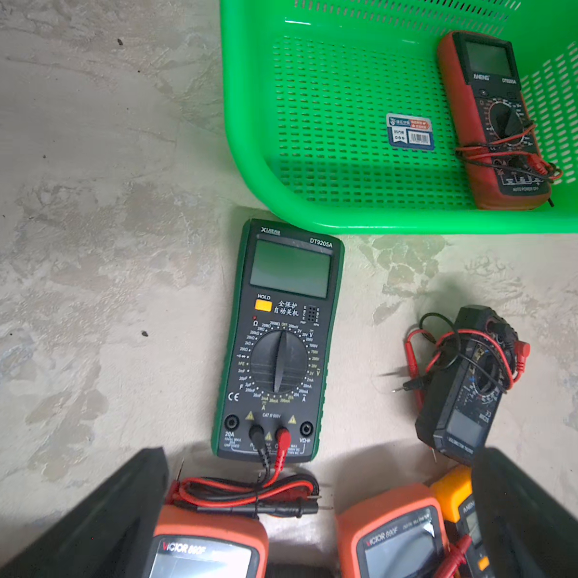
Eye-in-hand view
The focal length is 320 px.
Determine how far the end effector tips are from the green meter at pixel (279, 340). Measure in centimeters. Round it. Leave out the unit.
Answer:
15
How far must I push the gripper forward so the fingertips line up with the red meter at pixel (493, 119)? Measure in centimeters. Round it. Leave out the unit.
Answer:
30
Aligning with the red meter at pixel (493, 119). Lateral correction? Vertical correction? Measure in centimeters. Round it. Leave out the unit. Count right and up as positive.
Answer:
(17, 8)
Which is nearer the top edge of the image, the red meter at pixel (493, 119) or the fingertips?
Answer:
the red meter at pixel (493, 119)
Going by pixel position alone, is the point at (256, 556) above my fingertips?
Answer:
no
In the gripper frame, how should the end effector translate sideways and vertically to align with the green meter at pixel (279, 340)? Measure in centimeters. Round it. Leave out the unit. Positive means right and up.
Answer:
(-3, -6)
